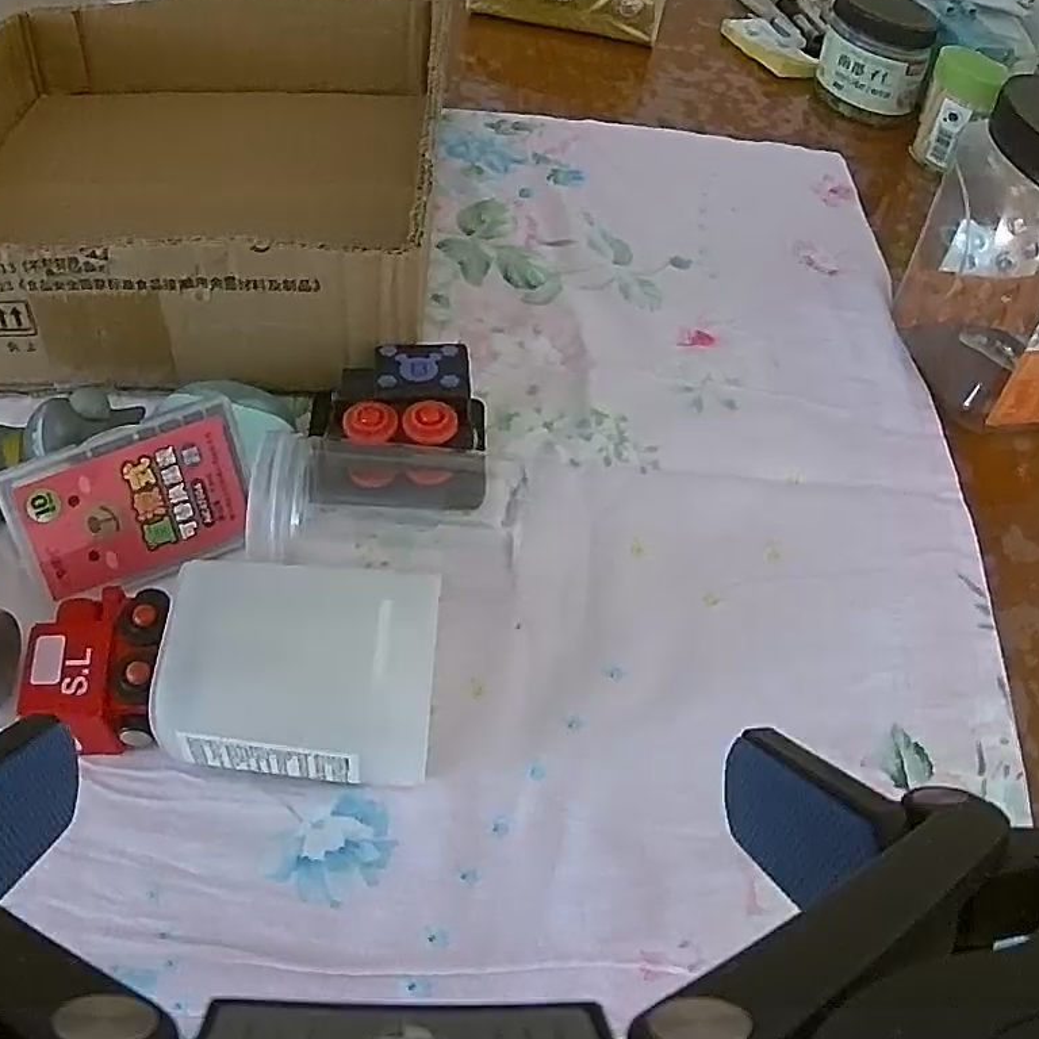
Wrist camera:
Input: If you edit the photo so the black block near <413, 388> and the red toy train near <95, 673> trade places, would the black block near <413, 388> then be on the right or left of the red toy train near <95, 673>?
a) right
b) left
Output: b
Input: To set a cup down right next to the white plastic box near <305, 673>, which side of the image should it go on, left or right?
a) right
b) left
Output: b
